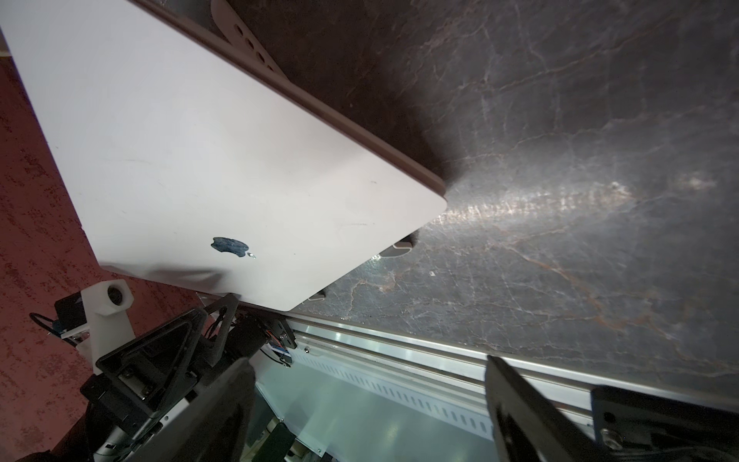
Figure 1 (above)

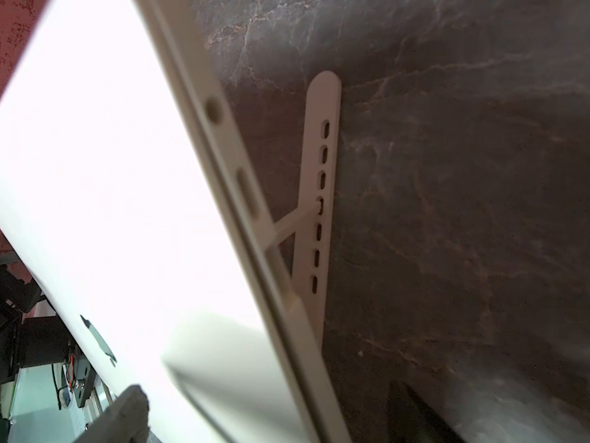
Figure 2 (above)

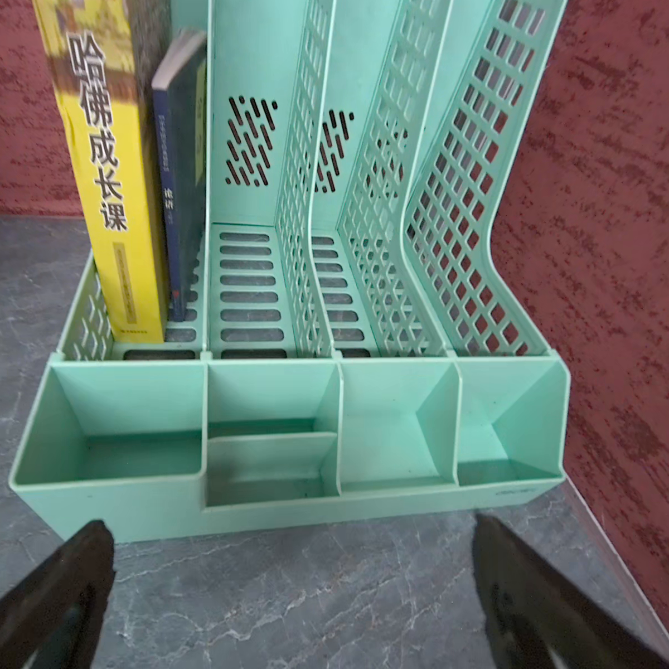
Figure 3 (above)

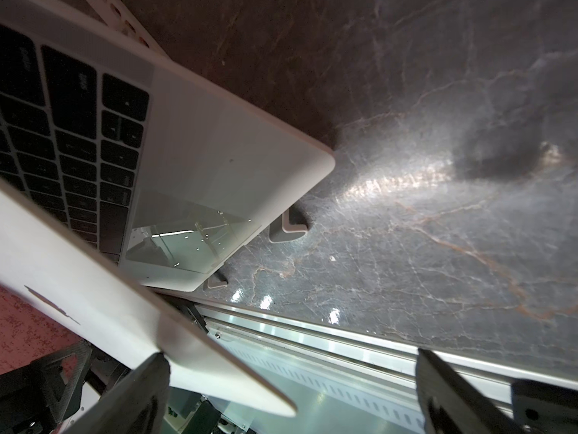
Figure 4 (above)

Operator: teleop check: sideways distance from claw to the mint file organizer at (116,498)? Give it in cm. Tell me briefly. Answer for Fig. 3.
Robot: Should be 8.4 cm left.
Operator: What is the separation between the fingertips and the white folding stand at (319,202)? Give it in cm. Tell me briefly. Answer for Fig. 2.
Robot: 11.0 cm in a straight line.
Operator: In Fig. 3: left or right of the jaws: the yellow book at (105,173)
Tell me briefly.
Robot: My answer: left.
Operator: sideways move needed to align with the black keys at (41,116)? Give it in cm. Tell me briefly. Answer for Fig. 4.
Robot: About 11.3 cm left, I think.
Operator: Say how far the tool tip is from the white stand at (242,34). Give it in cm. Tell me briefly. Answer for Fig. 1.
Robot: roughly 25.8 cm
